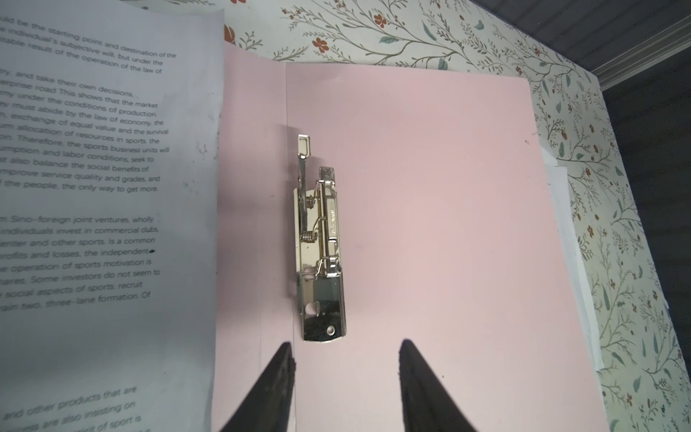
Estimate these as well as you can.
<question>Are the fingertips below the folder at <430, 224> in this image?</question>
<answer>Yes.</answer>
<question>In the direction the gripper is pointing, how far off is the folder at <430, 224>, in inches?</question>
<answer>That'd be 4.4 in.</answer>
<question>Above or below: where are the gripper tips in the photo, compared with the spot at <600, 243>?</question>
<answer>In the photo, the gripper tips are below the spot at <600, 243>.</answer>
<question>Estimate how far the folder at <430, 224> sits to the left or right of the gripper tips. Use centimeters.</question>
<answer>7.2 cm to the right to line up with the folder at <430, 224>.</answer>
